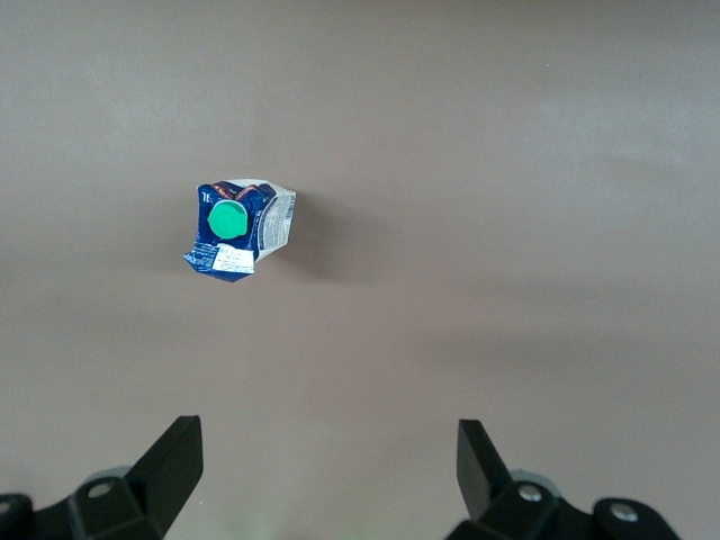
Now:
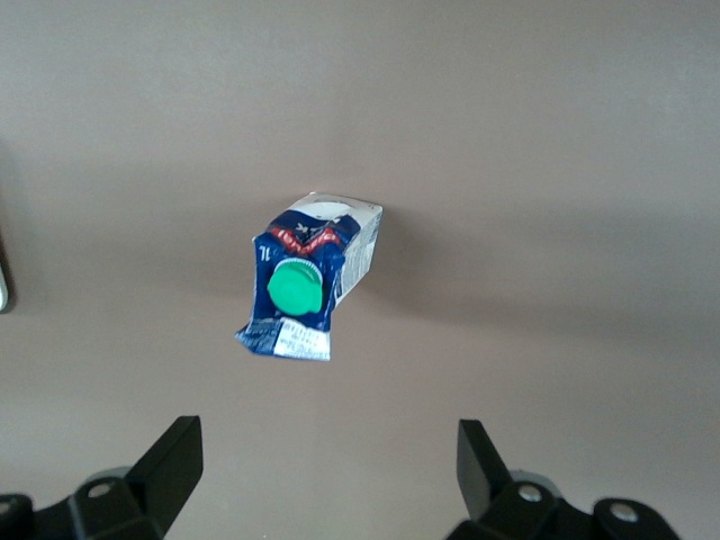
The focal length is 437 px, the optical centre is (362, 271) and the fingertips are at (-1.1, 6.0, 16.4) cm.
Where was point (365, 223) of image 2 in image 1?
[280, 194]
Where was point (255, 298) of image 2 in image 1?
[198, 229]
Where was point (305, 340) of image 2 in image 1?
[235, 258]
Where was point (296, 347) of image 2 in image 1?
[229, 263]
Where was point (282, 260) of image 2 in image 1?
[219, 201]
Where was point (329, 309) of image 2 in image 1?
[252, 237]
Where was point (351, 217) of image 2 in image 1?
[269, 186]
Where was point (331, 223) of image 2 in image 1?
[253, 185]
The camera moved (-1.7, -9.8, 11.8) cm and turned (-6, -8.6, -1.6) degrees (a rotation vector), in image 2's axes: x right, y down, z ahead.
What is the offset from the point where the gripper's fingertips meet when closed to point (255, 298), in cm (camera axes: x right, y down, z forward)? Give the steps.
Same point in image 1: (198, 229)
Lens distortion: small
With the camera's turn undone = (198, 229) rotated by (6, 8.6, 1.6) degrees = (269, 181)
Shift in y = 181 - 298 = -117 px
Pixels from centre = 181 - 271 = -90 px
Depth = (focal length × move down - pixels from centre × move ahead) / shift = (437 × (-9.8) - (-90) × 11.8) / (-117) = (-4282.6 - (-1062)) / (-117) = -3220.6 / (-117) = 27.5 cm
Right of the camera = (x - centre x) × depth / focal length = (255 - 362) × 27.5 / 437 = -6.7 cm
Down from the camera = (y - centre y) × depth / focal length = (298 - 271) × 27.5 / 437 = 1.7 cm
Offset = (right, down, depth) - fingertips = (-6.7, 1.7, 27.5) - (-1.1, 6.0, 16.4) = (-5.6, -4.3, 11.1) cm
Would closing now pinch that exact spot? no
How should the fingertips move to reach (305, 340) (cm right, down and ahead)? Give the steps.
Same point in image 1: (235, 258)
Lens distortion: small
With the camera's turn undone = (235, 258) rotated by (6, 8.6, 1.6) degrees = (304, 210)
Shift in y = 210 - 340 = -130 px
Pixels from centre = 210 - 271 = -61 px
Depth = (focal length × move down - pixels from centre × move ahead) / shift = (437 × (-9.8) - (-61) × 11.8) / (-130) = (-4282.6 - (-719.8)) / (-130) = -3562.8 / (-130) = 27.4 cm
Right of the camera = (x - centre x) × depth / focal length = (305 - 362) × 27.4 / 437 = -3.6 cm
Down from the camera = (y - centre y) × depth / focal length = (340 - 271) × 27.4 / 437 = 4.3 cm
Offset = (right, down, depth) - fingertips = (-3.6, 4.3, 27.4) - (-1.1, 6.0, 16.4) = (-2.5, -1.7, 11.0) cm
Would closing now pinch that exact spot? no
